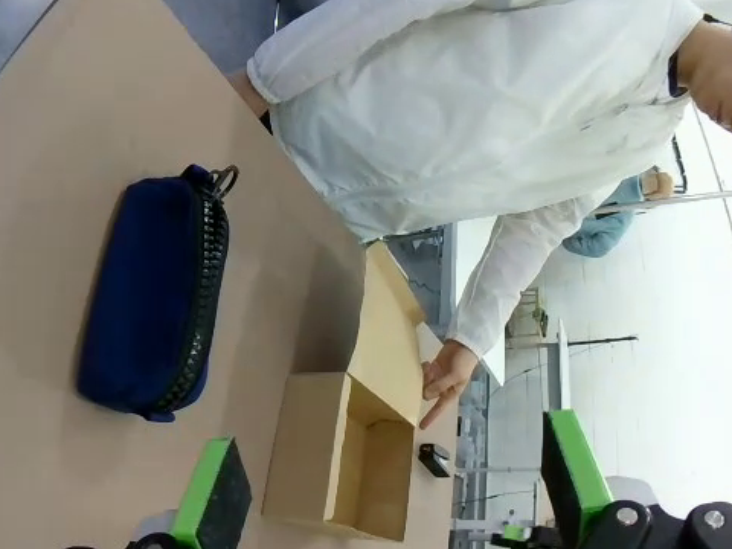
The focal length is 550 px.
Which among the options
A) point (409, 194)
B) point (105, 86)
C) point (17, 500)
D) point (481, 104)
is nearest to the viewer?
point (17, 500)

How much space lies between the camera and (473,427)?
3927mm

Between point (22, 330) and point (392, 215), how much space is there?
2.009 feet

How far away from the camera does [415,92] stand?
689 millimetres

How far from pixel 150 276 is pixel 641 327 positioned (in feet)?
14.199

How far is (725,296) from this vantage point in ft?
12.495

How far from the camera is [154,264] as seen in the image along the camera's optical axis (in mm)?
454

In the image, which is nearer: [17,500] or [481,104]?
[17,500]

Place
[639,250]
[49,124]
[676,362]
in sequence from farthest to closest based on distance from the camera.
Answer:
[639,250], [676,362], [49,124]

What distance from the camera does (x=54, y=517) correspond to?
14.25 inches

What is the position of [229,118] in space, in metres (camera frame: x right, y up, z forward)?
(-0.163, 0.186, 0.630)

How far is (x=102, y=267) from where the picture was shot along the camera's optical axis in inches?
17.57

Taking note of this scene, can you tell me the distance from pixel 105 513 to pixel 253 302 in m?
0.304

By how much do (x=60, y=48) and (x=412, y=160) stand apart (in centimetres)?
47.6

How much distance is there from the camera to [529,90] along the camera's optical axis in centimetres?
64.5

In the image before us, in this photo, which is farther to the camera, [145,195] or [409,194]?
[409,194]

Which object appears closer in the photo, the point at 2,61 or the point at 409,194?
the point at 409,194

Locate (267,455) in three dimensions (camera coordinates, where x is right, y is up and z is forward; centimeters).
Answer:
(-11.9, -21.6, 63.3)

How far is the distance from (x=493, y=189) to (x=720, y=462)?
12.568 feet

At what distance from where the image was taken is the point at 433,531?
1.076 meters

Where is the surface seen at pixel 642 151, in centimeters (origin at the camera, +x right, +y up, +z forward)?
(41.8, 18.7, 75.4)

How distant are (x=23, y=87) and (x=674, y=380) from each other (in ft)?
14.448

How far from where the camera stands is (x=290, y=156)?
82.3 centimetres
